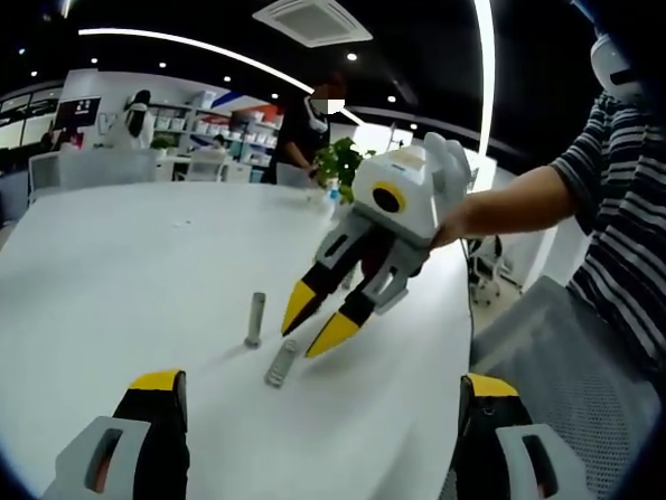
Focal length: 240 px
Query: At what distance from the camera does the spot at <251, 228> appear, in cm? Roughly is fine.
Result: ~53 cm
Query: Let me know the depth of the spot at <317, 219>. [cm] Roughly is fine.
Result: ~80 cm
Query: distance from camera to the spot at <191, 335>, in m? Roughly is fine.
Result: ~0.19 m
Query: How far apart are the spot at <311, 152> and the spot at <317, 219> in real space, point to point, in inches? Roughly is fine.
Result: ~37 in
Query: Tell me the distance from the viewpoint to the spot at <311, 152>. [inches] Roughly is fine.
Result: ~60 in
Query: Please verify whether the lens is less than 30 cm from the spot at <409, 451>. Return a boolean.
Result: True
